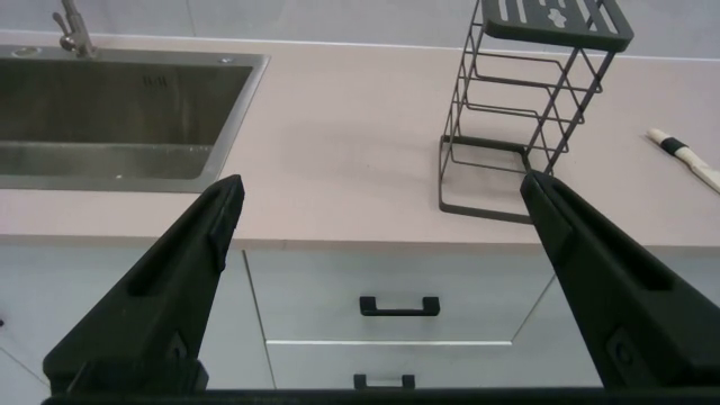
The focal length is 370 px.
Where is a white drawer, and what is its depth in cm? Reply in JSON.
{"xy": [311, 285], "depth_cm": 42.7}
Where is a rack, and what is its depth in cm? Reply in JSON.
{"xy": [581, 24], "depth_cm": 28.9}
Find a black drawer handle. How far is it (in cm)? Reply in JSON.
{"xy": [431, 302], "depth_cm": 45.7}
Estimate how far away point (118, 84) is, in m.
0.67
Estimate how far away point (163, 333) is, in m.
0.07
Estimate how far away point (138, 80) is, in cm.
66.8
